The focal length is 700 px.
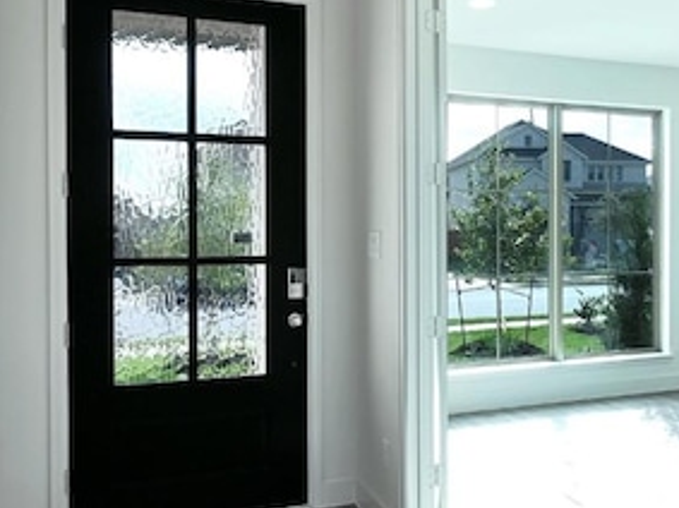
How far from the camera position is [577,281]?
5.59 meters

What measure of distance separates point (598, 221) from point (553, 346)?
111 centimetres

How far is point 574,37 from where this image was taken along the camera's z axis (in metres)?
4.84

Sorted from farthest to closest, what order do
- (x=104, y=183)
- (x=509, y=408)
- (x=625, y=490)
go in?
(x=509, y=408) → (x=625, y=490) → (x=104, y=183)

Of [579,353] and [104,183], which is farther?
[579,353]

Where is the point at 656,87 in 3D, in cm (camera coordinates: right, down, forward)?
(266, -140, 561)

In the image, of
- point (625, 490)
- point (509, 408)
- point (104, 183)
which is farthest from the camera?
point (509, 408)

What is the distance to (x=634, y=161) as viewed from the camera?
5.72m

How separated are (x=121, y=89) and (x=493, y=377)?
345 cm

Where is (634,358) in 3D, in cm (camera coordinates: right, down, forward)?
(246, 87, 560)

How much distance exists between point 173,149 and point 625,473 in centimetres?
285

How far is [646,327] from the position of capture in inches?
228

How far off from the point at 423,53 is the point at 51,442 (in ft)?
6.85

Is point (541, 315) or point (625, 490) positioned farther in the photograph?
point (541, 315)

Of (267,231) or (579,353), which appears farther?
(579,353)

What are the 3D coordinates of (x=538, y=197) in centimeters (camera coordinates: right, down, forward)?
(161, -45, 545)

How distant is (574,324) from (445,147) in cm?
345

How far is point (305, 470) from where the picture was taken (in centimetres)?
314

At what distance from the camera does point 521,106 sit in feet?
17.7

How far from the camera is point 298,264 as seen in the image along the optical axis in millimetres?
3099

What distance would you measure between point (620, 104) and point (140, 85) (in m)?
4.10

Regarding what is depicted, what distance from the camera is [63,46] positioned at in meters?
2.82

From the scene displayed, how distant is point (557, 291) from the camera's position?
5523 millimetres
